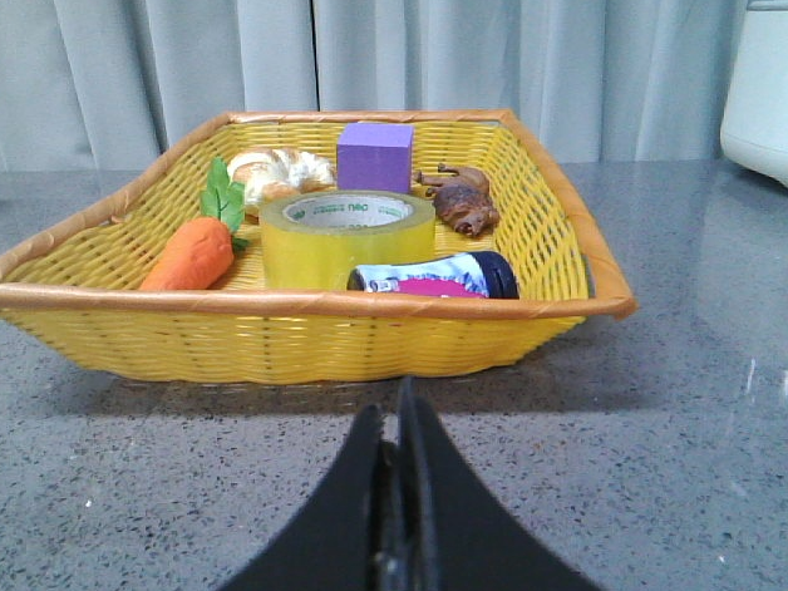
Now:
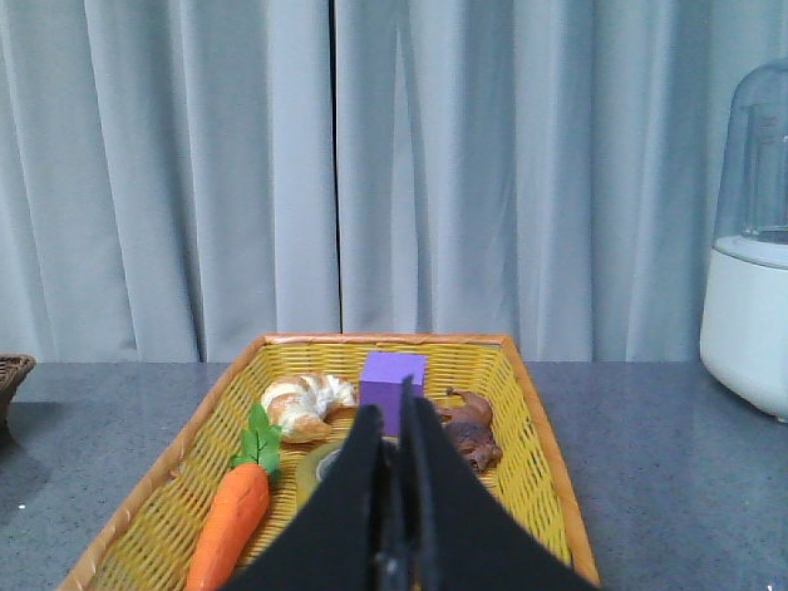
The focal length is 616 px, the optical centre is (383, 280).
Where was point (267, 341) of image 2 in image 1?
[231, 120]
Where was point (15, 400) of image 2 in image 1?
out of view
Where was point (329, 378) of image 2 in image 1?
[303, 154]
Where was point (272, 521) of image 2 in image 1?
[239, 278]
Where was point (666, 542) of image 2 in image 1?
[686, 290]
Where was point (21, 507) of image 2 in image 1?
out of view
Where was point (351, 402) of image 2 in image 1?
[329, 179]
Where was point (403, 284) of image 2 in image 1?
[389, 74]
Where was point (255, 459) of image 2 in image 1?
[215, 218]
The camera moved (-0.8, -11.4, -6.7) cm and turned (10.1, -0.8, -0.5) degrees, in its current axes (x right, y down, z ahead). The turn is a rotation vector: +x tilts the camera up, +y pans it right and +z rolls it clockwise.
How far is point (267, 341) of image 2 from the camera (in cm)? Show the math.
In image 1: (231, 120)
Lens distortion: small
Corrected for the turn = (231, 120) rotated by (-10.1, 0.8, 0.5) degrees = (245, 231)
Disparity in y = 231 - 341 = -110 px
Pixels from centre = 231 - 280 = -49 px
Depth = (focal length · move down - pixels from centre · move ahead) / disparity = (616 · (-11.4) - (-49) · (-6.7)) / (-110) = (-7022.4 - 328.3) / (-110) = -7350.7 / (-110) = 66.8 cm
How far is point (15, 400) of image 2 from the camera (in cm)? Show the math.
In image 1: out of view, so can't triangulate
Estimated depth ≈ 73.9 cm
